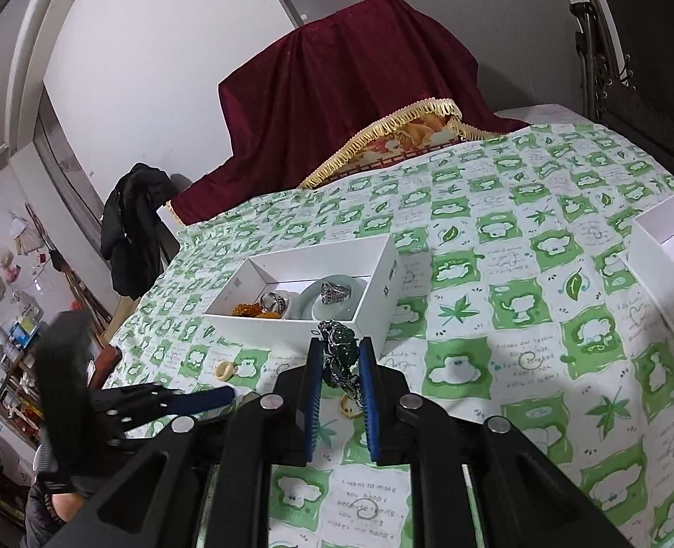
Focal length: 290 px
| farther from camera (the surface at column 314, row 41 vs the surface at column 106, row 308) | the surface at column 106, row 308 |
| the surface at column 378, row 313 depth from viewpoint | 203 mm |
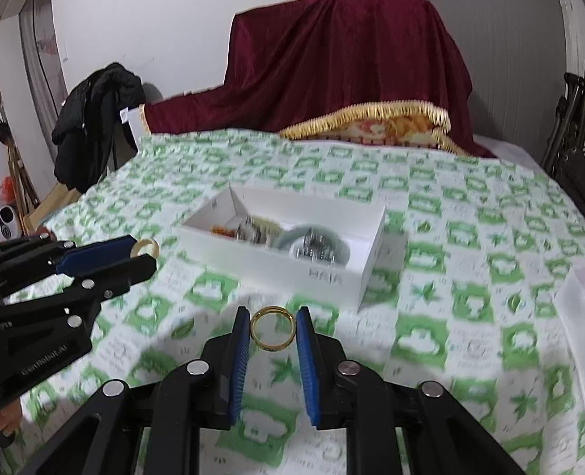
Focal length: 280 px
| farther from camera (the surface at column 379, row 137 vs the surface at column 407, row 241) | the surface at column 379, row 137 |
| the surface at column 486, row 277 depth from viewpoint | 216 mm |
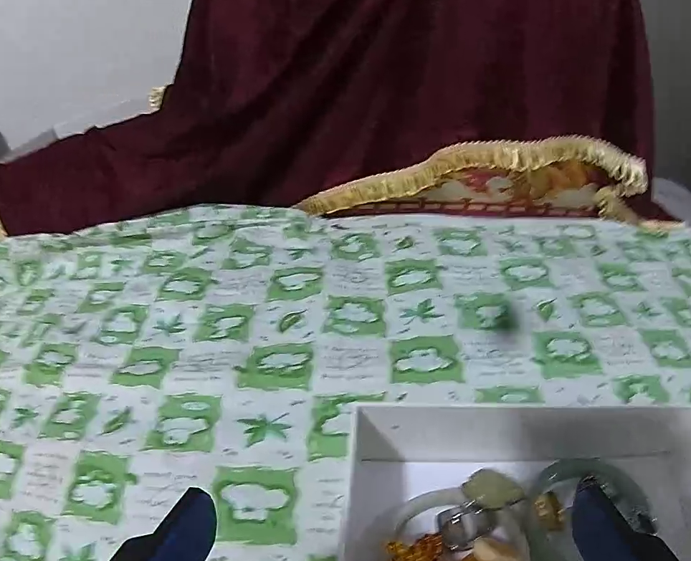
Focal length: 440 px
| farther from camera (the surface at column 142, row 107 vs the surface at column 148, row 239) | the surface at column 142, row 107 |
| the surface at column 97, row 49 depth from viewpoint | 624 mm |
